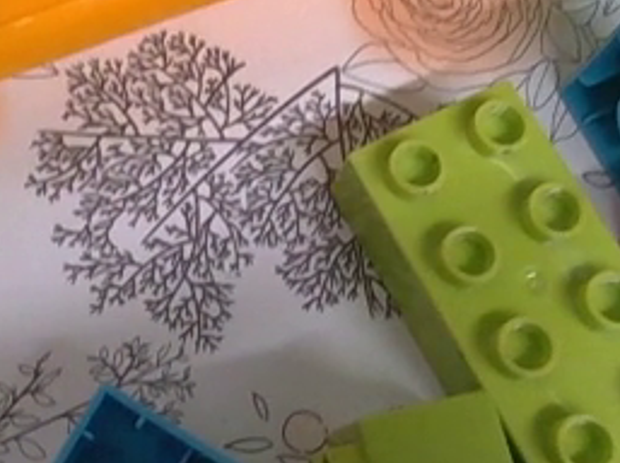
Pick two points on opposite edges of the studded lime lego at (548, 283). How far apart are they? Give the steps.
Physical size ≈ 3.5 cm
Opposite edges: (431, 361), (616, 239)
Size in the image = √((616 − 431)² + (361 − 239)²) = 222 px
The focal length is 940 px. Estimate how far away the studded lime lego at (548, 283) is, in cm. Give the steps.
Distance from the camera = focal length × physical size ÷ size in the image = 940 × 3.5 ÷ 222 = 14.8 cm
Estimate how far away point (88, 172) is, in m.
0.17
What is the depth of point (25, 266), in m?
0.17
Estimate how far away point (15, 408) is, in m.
0.16
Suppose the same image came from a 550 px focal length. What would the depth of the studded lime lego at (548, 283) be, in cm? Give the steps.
Distance from the camera = focal length × physical size ÷ size in the image = 550 × 3.5 ÷ 222 = 8.7 cm
